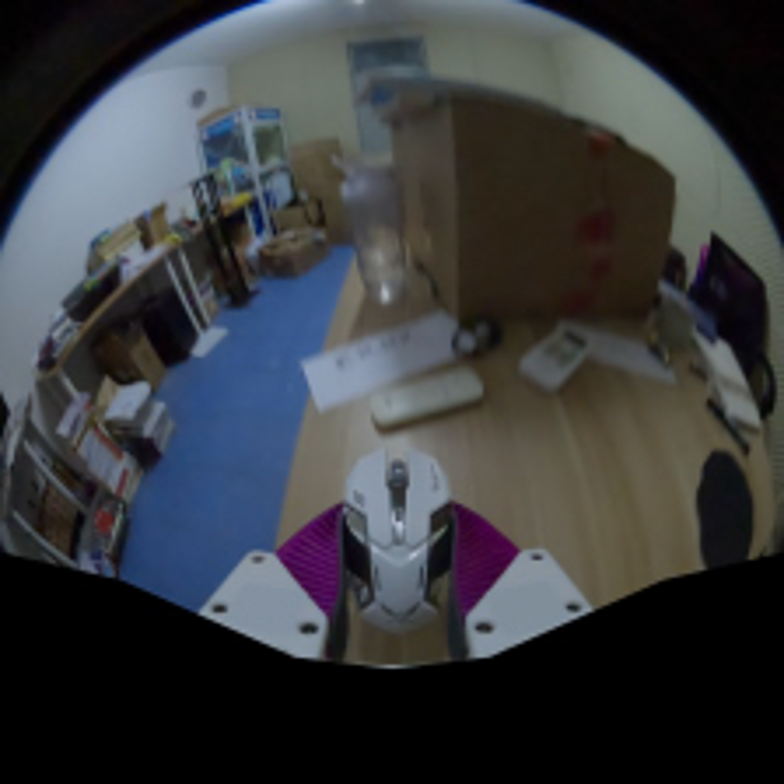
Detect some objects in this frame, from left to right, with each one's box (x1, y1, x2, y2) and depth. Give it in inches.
1. large cardboard box: [259, 228, 329, 276], 87.6 in
2. large cardboard box: [290, 140, 354, 245], 92.8 in
3. white paper sheet: [301, 312, 455, 410], 14.7 in
4. clear plastic bottle: [336, 161, 406, 304], 14.2 in
5. white remote control: [371, 368, 483, 427], 12.6 in
6. large cardboard box: [388, 80, 676, 318], 11.3 in
7. white remote control: [518, 326, 588, 392], 13.0 in
8. white paper sheet: [564, 322, 676, 385], 14.3 in

